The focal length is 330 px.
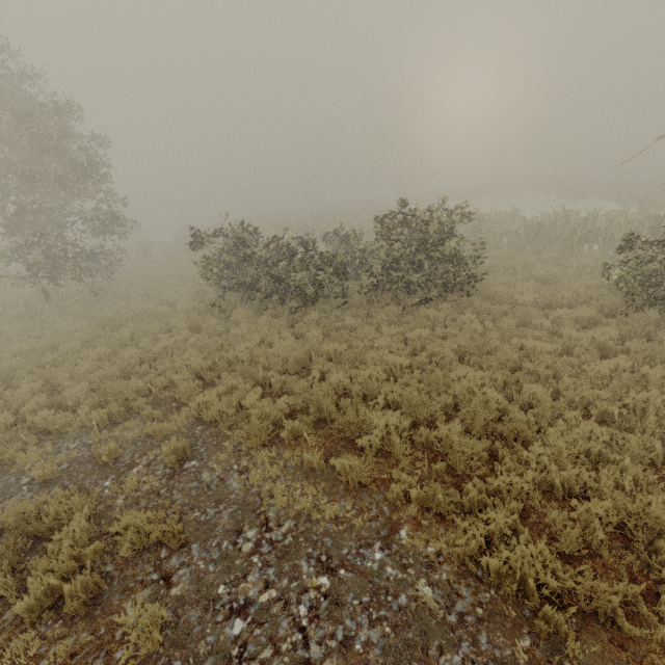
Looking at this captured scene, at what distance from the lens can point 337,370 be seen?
8188mm

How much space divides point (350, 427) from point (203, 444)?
3029 millimetres

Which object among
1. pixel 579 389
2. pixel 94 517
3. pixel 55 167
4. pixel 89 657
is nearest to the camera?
pixel 89 657

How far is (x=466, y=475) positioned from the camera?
5277 millimetres

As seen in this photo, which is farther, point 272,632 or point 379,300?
point 379,300

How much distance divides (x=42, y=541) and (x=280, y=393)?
4.65m

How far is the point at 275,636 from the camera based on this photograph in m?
3.66

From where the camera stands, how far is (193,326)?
12.4 metres

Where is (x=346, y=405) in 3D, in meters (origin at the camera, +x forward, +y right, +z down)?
(7.17, 0.30, 1.58)

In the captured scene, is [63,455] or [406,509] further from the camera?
[63,455]

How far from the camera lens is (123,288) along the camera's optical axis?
63.6ft

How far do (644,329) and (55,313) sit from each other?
72.2 feet

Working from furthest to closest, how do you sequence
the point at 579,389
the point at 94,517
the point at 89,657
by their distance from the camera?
the point at 579,389 > the point at 94,517 > the point at 89,657

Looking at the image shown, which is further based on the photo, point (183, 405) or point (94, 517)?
point (183, 405)

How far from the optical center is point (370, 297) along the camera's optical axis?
11.3 meters

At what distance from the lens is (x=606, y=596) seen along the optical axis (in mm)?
3250

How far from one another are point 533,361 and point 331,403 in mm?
4747

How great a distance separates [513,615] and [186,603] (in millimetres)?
3774

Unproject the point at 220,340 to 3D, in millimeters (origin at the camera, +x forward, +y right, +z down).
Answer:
(10633, -3572, 249)

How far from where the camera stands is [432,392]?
6.70 meters

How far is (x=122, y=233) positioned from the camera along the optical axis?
1853 centimetres

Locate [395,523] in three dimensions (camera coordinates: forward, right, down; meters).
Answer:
(4.69, 0.89, 2.69)
